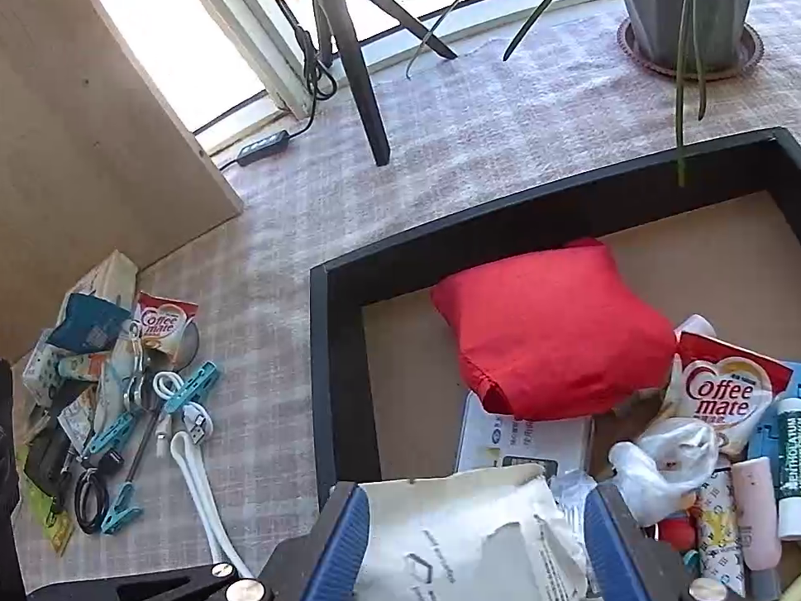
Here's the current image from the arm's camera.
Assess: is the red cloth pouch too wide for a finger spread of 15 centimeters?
no
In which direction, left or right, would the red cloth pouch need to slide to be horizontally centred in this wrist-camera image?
left
